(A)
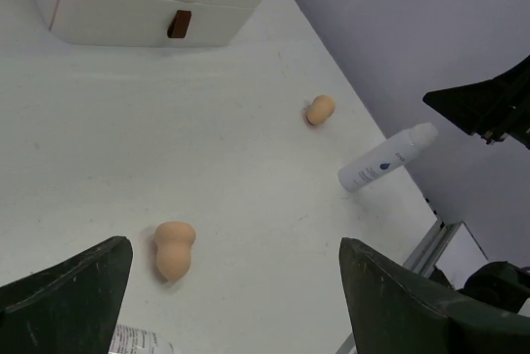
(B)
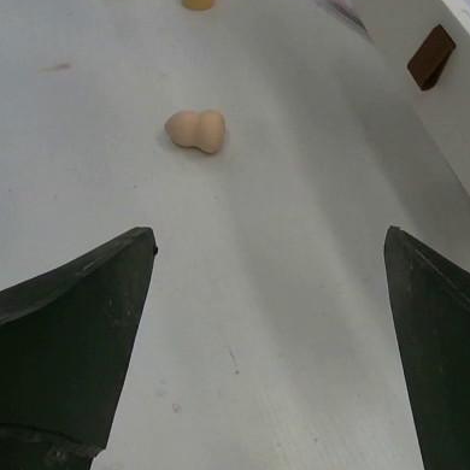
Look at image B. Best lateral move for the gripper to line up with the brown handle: right.
